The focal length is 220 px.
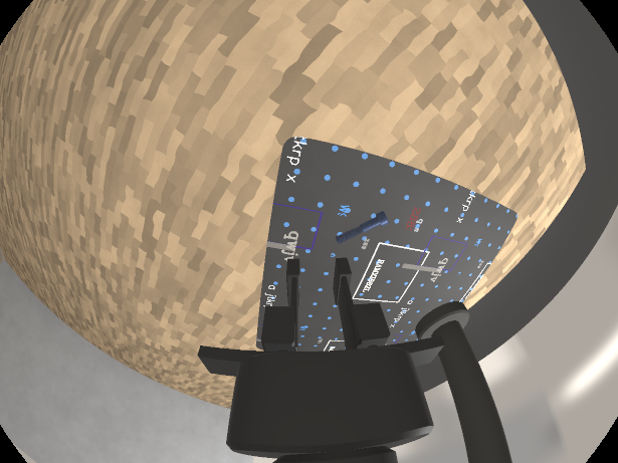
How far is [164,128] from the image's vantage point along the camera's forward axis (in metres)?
0.147

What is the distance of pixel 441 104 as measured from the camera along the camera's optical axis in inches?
5.57

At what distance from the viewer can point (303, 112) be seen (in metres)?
0.149

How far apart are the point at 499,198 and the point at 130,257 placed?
442 mm

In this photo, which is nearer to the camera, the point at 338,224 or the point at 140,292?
the point at 338,224

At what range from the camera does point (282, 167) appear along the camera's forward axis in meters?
0.170

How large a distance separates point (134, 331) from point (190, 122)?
412 mm

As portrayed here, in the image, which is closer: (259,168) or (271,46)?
(271,46)

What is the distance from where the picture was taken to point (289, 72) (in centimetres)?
13.3

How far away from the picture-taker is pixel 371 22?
11.0cm

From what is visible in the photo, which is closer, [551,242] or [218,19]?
[218,19]

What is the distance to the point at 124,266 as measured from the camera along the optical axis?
225 mm

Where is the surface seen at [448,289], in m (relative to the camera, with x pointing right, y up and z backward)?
(0.187, -0.077, -0.253)

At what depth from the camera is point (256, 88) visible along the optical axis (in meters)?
0.138

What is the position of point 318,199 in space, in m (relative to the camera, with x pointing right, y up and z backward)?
(0.008, 0.027, -0.186)

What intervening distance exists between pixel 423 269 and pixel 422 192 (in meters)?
0.097

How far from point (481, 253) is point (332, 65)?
0.868ft
